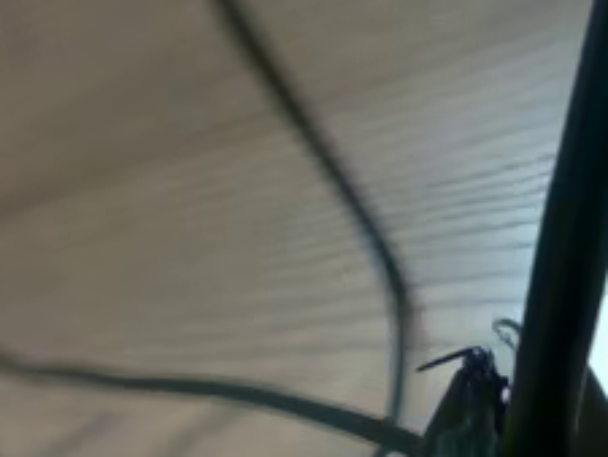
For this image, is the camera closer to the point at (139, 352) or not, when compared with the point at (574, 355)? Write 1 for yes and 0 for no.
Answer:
0
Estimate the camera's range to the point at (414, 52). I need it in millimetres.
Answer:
259 mm.
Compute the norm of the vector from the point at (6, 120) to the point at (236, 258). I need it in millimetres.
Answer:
104 mm.
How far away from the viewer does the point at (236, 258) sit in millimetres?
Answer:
326 mm.
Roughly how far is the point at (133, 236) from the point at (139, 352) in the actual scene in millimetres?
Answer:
51 mm.
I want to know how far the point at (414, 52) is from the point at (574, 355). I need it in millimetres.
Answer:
188 mm.
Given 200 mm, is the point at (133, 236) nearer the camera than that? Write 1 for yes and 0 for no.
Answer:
0
